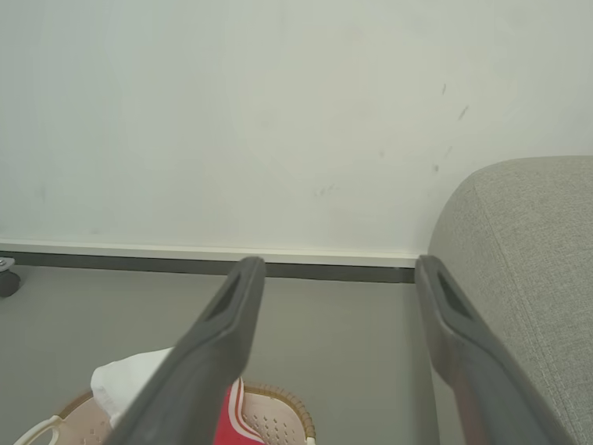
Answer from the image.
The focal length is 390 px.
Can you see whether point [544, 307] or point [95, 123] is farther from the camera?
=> point [95, 123]
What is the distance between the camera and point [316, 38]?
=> 22.0 inches
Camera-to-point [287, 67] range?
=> 23.2 inches
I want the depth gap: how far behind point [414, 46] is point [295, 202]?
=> 6.8 inches
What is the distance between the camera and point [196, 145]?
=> 27.2 inches
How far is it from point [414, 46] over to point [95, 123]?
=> 21.4 inches
